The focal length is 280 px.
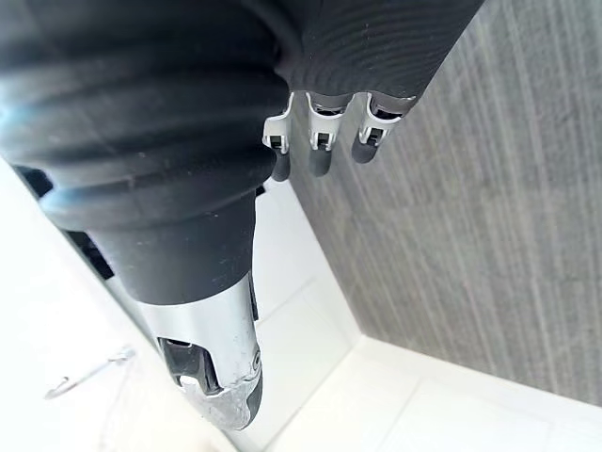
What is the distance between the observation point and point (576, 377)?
26.89 inches

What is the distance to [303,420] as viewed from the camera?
1.082 m

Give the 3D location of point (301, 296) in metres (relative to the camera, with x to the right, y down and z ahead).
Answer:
(0.034, 0.235, 1.112)

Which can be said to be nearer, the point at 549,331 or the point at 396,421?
the point at 549,331

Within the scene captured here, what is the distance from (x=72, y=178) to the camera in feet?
0.151

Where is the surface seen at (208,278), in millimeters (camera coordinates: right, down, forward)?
(-18, 9, 60)

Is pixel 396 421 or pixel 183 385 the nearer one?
pixel 183 385

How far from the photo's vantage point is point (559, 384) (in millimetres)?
727

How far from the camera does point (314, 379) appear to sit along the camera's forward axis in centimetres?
114.5

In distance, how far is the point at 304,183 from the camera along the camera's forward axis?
1.015m

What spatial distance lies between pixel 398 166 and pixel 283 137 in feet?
2.130

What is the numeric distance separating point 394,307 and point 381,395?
33.0 centimetres

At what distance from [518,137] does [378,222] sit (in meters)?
0.416

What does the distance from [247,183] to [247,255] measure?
0.017m

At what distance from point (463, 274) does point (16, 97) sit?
0.897m

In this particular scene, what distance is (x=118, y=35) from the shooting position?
3.6 centimetres

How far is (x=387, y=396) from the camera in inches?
40.79

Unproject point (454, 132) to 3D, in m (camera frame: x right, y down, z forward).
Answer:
(0.337, -0.216, 0.594)

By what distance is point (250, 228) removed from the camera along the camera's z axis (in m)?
0.064

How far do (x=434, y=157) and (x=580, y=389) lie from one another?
0.685m

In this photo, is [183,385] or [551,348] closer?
[183,385]

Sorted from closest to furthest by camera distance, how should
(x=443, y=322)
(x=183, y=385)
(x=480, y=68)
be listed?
(x=183, y=385), (x=480, y=68), (x=443, y=322)

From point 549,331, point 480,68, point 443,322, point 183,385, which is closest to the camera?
point 183,385
